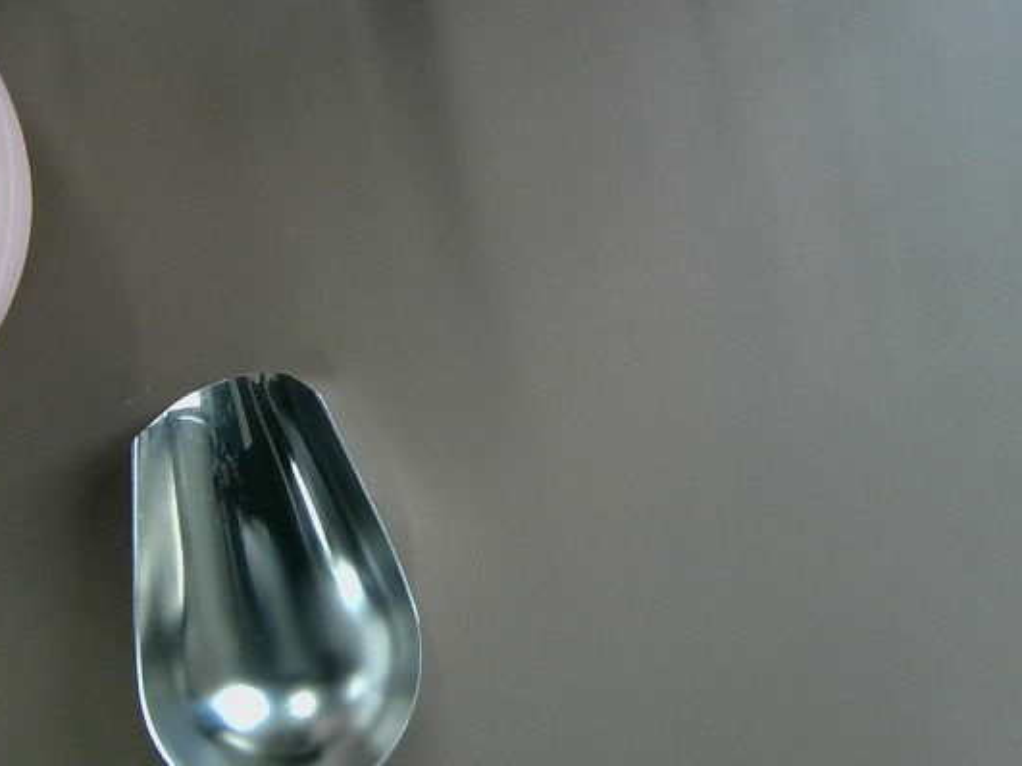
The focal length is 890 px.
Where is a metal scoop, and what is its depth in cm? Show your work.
Pixel: (276, 620)
Opposite edges: (135, 570), (401, 570)
Size in pixels = 401 - 135 = 266 px
Real size ≈ 9.3 cm
Distance = focal length × real size / size in pixels = 890 × 9.3 / 266 = 31.1 cm
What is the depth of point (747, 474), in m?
0.351
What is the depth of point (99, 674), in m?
0.339
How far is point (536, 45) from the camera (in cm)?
34.9
